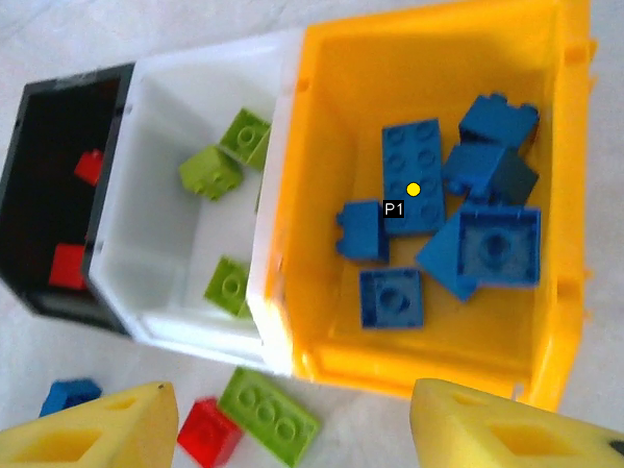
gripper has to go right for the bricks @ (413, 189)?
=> Yes.
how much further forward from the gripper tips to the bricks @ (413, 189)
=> 148 mm.
